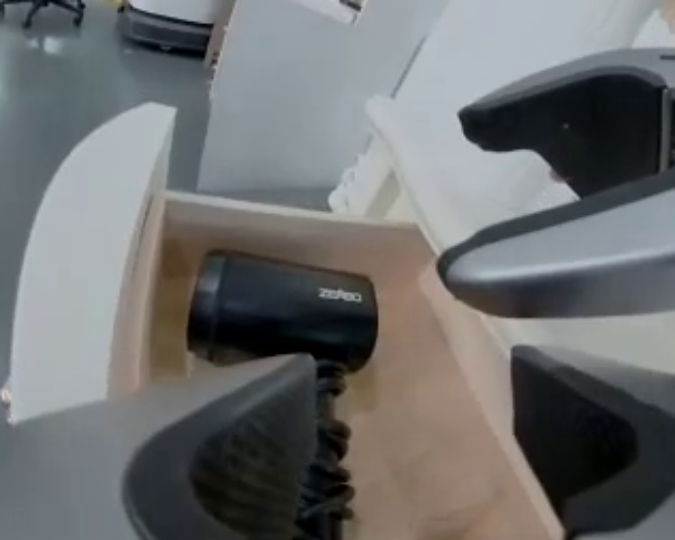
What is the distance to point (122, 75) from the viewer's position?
1531mm

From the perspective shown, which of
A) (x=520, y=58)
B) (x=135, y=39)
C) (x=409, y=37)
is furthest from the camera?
(x=135, y=39)

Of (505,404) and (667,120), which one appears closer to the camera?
(667,120)

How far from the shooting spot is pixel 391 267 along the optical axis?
0.312 m

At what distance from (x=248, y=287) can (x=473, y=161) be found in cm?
20.0

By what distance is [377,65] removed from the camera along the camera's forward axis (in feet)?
2.981

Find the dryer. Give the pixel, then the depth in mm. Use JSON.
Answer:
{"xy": [285, 308], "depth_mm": 206}

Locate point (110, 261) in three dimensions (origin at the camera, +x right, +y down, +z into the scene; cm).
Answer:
(-10.2, 0.1, 13.8)

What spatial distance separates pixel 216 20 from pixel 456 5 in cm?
175.0

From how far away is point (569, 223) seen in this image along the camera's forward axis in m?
0.060

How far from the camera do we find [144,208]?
6.76 inches

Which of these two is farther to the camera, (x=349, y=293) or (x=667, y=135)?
(x=349, y=293)

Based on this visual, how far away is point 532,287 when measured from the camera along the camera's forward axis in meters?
0.062

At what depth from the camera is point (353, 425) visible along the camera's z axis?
0.762 feet

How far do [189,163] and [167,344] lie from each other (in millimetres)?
1340

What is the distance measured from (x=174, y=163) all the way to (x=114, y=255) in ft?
4.572

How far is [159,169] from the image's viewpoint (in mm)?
204

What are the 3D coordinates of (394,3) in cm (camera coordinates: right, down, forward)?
(14.0, -79.9, 74.7)
